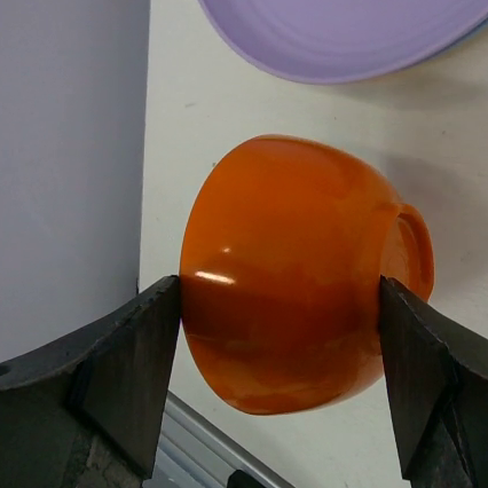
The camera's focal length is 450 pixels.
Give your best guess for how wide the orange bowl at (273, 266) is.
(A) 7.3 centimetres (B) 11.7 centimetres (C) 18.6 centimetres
A
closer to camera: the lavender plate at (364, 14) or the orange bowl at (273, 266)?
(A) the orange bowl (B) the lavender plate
A
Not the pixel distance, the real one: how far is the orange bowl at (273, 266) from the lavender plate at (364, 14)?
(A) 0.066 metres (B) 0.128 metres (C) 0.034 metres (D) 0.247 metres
B
